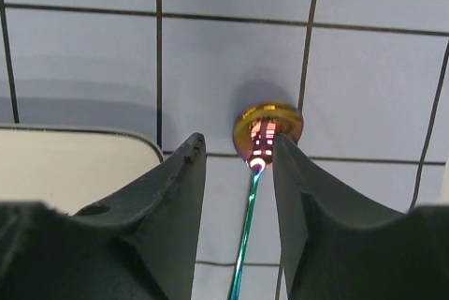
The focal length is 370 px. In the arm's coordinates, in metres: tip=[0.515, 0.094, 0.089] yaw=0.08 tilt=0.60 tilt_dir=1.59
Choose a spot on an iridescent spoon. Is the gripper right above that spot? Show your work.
Iridescent spoon: pixel (267, 129)
Going straight down, the gripper lands at: (235, 96)
Offset right in the picture ≈ 0.017 m
Offset up in the picture ≈ -0.012 m
Picture right, in the arm's axes = (cos(yaw), sin(yaw)) = (cos(0.08), sin(0.08)) = (0.997, 0.080)
Picture up, in the arm's axes = (-sin(yaw), cos(yaw)) = (-0.080, 0.997)
Move = offset right × picture right + offset up × picture up = 0.017 × (0.997, 0.080) + (-0.012) × (-0.080, 0.997) = (0.018, -0.011) m
Target = tip + move = (0.515, 0.094) + (0.018, -0.011) = (0.533, 0.083) m
Length of the move = √(0.018² + (-0.011)²) = 0.021 m
Lined up (within 0.02 m)? 0.021 ≥ 0.02, so no
